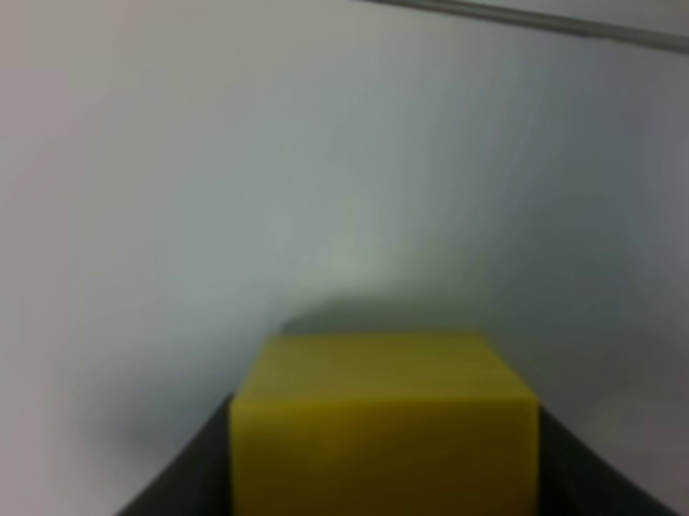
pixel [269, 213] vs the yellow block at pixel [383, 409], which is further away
pixel [269, 213]
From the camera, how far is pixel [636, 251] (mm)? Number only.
116
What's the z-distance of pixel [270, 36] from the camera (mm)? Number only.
124
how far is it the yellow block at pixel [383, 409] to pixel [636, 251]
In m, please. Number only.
0.056
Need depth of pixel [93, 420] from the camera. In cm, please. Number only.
13.6
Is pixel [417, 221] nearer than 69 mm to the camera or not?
no
